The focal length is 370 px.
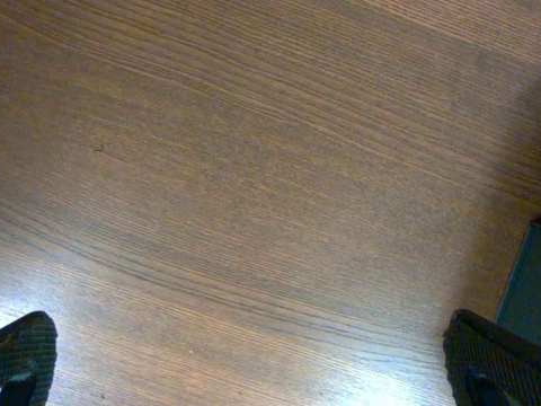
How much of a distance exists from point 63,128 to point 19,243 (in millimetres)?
106

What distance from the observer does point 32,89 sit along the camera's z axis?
11.34 inches

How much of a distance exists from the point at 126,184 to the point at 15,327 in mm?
236

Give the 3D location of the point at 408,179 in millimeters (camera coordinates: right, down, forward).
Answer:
(112, -19, 299)

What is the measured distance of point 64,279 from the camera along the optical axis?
0.310 metres

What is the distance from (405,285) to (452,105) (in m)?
0.152

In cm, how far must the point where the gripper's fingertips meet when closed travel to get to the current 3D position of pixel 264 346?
24.2

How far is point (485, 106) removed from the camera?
0.292 metres

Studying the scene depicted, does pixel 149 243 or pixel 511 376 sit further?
pixel 149 243

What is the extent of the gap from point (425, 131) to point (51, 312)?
13.83 inches

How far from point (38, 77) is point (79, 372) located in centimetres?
25.5

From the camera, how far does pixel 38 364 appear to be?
7.9cm

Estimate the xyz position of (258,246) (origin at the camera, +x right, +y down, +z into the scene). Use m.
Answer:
(-0.010, 0.036, 0.306)

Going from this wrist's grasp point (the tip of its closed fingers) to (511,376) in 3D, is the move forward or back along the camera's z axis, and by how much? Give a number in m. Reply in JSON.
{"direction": "back", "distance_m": 0.026}

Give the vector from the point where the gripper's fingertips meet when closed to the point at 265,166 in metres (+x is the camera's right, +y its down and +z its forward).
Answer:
(-0.001, -0.064, 0.202)

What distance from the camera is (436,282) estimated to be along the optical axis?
31.1 centimetres

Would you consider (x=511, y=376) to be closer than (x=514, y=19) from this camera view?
Yes

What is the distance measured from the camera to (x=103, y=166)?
0.973 feet

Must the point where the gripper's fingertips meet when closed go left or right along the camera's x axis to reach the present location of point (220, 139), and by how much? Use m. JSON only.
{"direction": "left", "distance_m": 0.038}

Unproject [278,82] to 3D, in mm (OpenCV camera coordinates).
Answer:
(6, -95, 288)

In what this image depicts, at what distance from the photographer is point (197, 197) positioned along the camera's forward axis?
0.301 meters

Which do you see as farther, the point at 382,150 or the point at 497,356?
the point at 382,150

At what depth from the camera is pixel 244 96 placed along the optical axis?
290 millimetres

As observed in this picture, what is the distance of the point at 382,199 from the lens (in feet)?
0.989

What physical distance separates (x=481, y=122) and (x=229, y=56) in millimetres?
207
